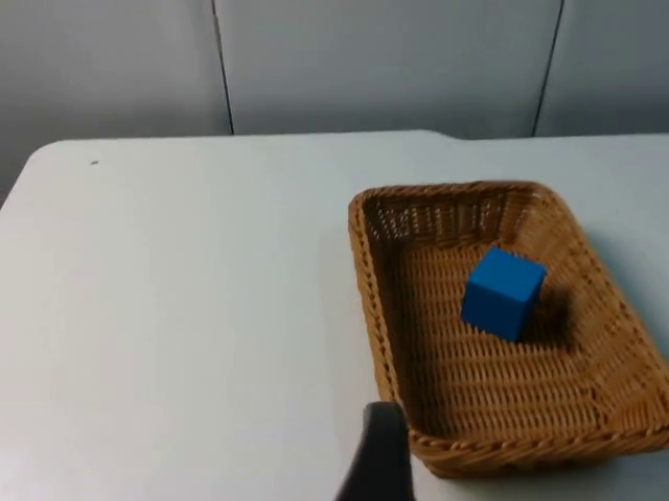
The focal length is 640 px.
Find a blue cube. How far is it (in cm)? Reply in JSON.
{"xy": [502, 293], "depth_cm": 50.8}
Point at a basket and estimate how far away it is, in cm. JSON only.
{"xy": [375, 303], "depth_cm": 50.0}
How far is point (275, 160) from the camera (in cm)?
77.1
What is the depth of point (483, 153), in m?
0.776
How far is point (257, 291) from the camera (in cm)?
60.1
